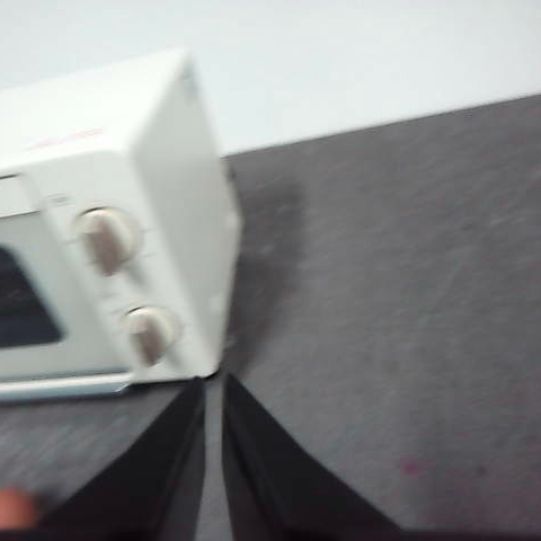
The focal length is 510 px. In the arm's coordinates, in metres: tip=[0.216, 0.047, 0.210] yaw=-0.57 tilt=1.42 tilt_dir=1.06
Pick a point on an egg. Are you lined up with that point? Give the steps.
Egg: pixel (2, 511)
Spot straight below the gripper: below the picture
Gap right in the picture ~ -0.175 m
Gap up in the picture ~ 0.096 m
Picture right, in the arm's axes = (cos(yaw), sin(yaw)) = (cos(-0.57), sin(-0.57)) = (0.842, -0.540)
Picture up, in the arm's axes = (-sin(yaw), cos(yaw)) = (0.540, 0.842)
Move = gap right * picture right + gap up * picture up = -0.175 * (0.842, -0.540) + 0.096 * (0.540, 0.842) = (-0.096, 0.175) m
Target = tip + move = (0.216, 0.047) + (-0.096, 0.175) = (0.120, 0.222) m
Length of the move = sqrt((-0.096)**2 + 0.175**2) = 0.200 m
Lined up (within 0.02 m)? 0.200 >= 0.02, so no
